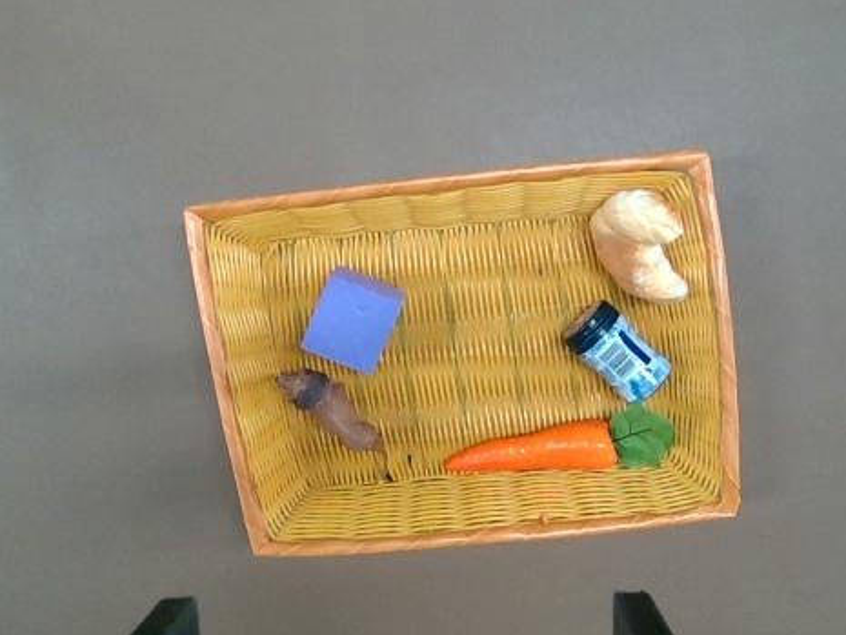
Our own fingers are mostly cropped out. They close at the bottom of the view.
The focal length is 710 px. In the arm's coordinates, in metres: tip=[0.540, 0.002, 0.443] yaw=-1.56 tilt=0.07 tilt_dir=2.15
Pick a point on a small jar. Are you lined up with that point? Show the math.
Small jar: at (619, 352)
Spot straight below the gripper: (467, 340)
Offset right in the image ≈ 0.120 m
Offset up in the image ≈ -0.003 m
Image right, in the arm's axes = (cos(yaw), sin(yaw)) = (cos(-1.56), sin(-1.56)) = (0.011, -1.000)
Image up, in the arm's axes = (-sin(yaw), cos(yaw)) = (1.000, 0.011)
Move = offset right * image right + offset up * image up = 0.120 * (0.011, -1.000) + (-0.003) * (1.000, 0.011) = (-0.002, -0.120) m
Goal = tip + move = (0.540, 0.002) + (-0.002, -0.120) = (0.538, -0.118) m
Length of the move = sqrt((-0.002)^2 + (-0.120)^2) = 0.120 m
Lined up (within 0.02 m)? 0.120 >= 0.02, so no
